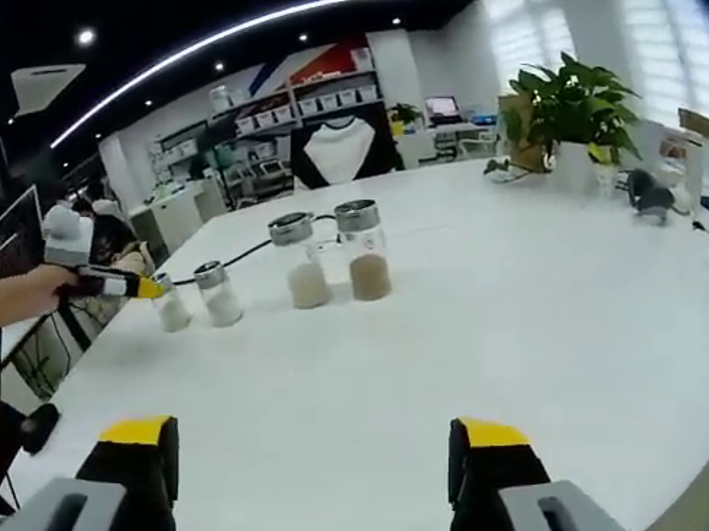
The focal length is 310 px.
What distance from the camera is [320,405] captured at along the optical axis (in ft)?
0.855

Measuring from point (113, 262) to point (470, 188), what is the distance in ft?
7.270

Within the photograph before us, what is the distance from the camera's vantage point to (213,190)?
3816 millimetres

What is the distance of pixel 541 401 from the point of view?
0.208 m

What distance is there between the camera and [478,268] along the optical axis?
0.418 meters

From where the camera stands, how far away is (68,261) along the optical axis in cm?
25.0

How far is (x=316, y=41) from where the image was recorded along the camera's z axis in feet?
13.739

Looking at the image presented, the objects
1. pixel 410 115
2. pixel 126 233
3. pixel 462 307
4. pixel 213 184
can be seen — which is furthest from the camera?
pixel 213 184

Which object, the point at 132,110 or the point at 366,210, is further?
the point at 132,110

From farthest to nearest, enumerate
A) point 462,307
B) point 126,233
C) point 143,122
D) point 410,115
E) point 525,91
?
point 143,122
point 410,115
point 126,233
point 525,91
point 462,307

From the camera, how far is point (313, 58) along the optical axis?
433.1 centimetres

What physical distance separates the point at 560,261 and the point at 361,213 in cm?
31.2

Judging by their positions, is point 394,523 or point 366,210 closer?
point 394,523

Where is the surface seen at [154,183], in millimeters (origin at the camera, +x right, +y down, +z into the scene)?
(-3681, -1631, 4645)

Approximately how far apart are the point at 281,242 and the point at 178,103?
5708 millimetres

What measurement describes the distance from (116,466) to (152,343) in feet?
1.442

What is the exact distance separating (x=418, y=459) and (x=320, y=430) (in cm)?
9.0

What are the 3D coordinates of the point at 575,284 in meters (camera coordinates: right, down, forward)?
(0.302, 0.019, 0.332)

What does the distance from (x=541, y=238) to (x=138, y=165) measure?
6203 millimetres

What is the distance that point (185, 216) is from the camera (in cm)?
312.9

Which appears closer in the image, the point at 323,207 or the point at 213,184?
the point at 323,207

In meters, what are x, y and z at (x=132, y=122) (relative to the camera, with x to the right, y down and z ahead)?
(-3.930, -2.759, 4.012)

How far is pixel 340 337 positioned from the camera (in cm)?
34.7
